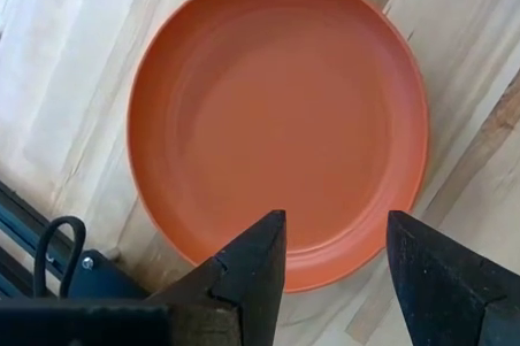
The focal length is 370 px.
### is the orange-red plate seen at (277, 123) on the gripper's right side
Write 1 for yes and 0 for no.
0

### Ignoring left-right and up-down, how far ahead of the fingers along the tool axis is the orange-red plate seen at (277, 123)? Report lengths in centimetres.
15 centimetres

